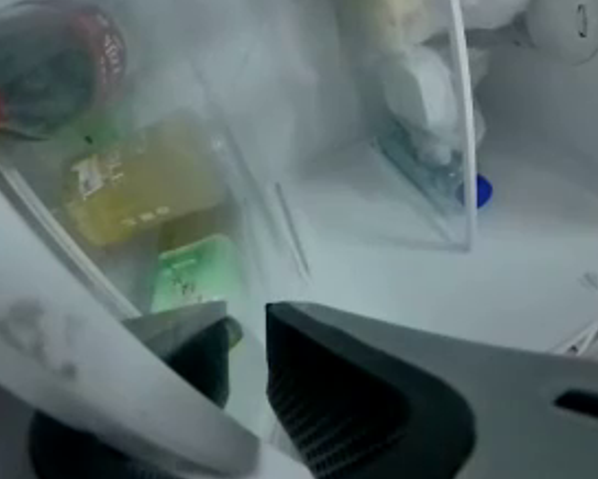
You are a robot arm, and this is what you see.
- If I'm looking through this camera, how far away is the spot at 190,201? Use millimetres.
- About 299 millimetres
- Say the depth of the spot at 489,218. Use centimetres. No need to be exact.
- About 41 centimetres
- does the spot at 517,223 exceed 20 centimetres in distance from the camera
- Yes
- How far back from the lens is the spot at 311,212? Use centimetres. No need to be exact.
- About 52 centimetres
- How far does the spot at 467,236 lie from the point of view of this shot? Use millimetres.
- About 380 millimetres
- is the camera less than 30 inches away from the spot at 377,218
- Yes
